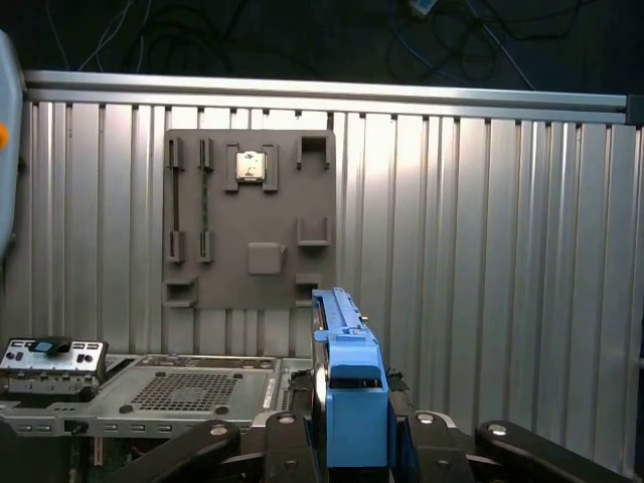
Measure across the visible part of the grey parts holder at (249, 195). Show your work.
Physical span ≈ 21.6 cm
Edges: (249, 130), (249, 308)
Apparent span = 308 - 130 = 178 px
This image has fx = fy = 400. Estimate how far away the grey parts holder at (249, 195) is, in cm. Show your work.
Depth = focal length × physical span / apparent span = 400 × 21.6 / 178 = 48.5 cm
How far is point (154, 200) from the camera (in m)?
0.484
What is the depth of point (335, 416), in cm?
13.2
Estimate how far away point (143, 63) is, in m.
1.293
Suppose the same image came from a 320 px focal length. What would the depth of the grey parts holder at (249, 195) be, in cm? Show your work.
Depth = focal length × physical span / apparent span = 320 × 21.6 / 178 = 38.8 cm
